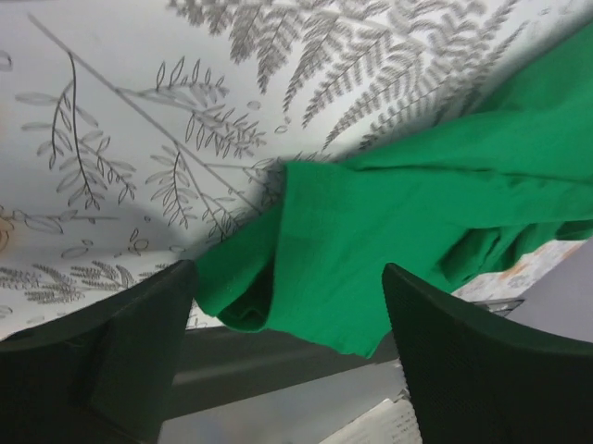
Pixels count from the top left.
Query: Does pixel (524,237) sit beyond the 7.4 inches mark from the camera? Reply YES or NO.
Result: YES.
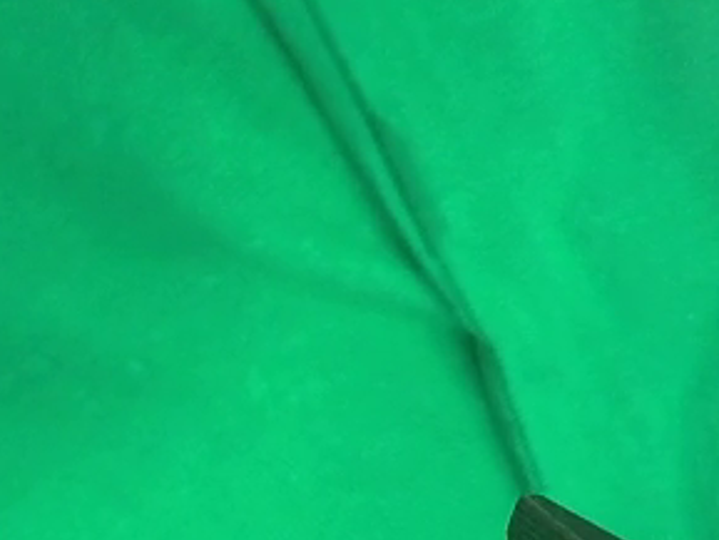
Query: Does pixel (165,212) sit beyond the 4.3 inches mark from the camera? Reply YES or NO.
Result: YES.
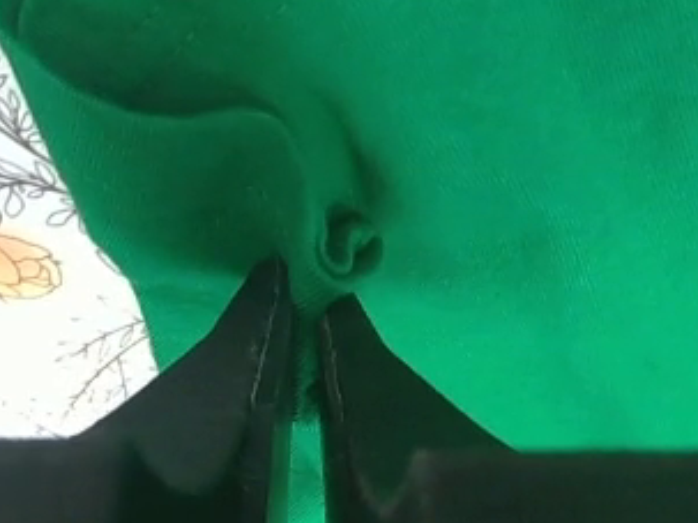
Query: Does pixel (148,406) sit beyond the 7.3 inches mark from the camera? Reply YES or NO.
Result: NO.
